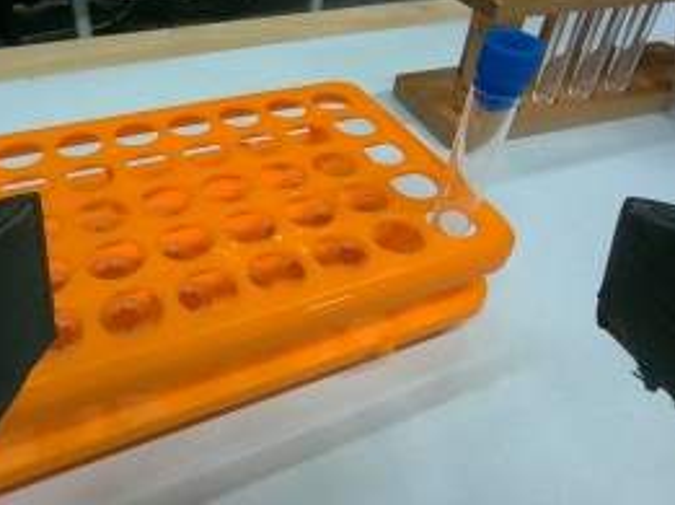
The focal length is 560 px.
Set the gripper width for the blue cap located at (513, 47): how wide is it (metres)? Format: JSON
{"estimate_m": 0.014}
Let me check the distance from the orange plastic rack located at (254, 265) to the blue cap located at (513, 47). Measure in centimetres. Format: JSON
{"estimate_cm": 9.8}
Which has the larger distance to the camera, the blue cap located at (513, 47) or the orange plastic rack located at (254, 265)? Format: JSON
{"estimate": "orange plastic rack"}
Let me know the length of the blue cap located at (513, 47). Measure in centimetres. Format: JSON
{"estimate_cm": 2.2}
